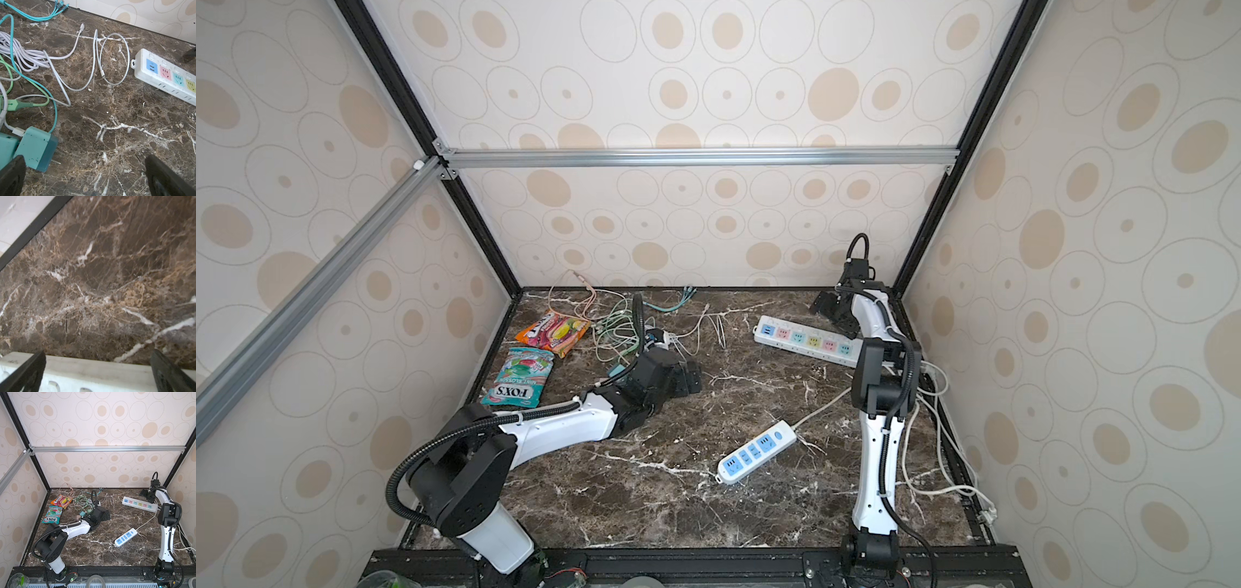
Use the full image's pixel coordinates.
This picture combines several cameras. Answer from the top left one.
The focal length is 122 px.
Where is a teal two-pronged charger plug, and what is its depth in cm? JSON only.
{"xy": [37, 150], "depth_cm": 15.6}
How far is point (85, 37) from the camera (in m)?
0.317
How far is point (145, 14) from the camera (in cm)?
42.8
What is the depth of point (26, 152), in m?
0.154
